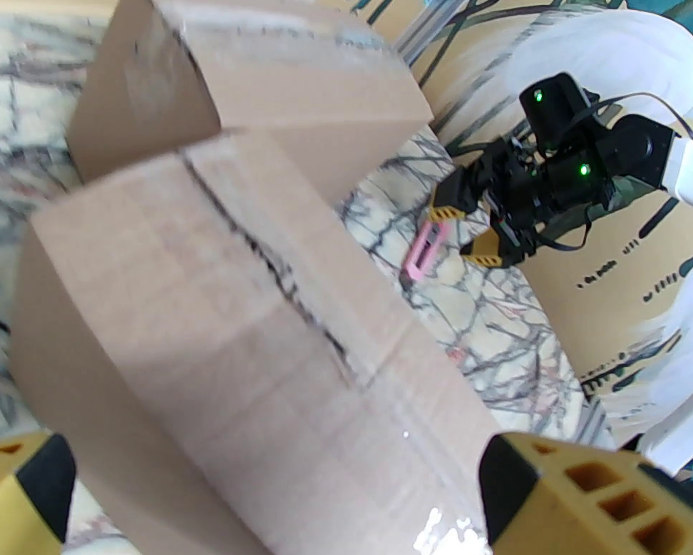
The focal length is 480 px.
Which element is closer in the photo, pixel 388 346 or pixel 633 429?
pixel 388 346

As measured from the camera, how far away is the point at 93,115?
0.932 ft

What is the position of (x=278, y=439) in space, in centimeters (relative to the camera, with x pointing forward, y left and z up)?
(14.4, 2.0, -5.2)

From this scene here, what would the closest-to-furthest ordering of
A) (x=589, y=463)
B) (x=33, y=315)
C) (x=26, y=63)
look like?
(x=589, y=463), (x=33, y=315), (x=26, y=63)

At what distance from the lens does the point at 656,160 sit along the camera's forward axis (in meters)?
0.35

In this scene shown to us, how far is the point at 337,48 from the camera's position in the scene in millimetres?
314

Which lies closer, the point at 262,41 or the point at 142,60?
the point at 142,60

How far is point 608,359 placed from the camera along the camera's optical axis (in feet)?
2.33

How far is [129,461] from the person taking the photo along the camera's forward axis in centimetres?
15.6

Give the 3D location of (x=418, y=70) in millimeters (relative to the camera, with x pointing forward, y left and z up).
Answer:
(852, -148, 391)

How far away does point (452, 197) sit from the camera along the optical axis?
0.48 m

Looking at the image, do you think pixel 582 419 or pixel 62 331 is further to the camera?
pixel 582 419

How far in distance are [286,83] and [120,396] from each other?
197mm

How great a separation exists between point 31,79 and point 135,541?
0.39 metres

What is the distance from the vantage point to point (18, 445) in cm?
7.4

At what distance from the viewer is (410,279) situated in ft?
1.74

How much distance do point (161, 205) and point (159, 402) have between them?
7.1cm

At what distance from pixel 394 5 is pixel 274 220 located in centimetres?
70.4

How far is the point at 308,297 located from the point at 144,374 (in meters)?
0.07

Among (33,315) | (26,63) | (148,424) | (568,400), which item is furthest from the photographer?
(568,400)

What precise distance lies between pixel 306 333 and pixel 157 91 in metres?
0.16

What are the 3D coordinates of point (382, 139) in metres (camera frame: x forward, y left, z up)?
(0.357, -0.029, 0.105)

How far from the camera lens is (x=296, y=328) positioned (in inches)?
6.71
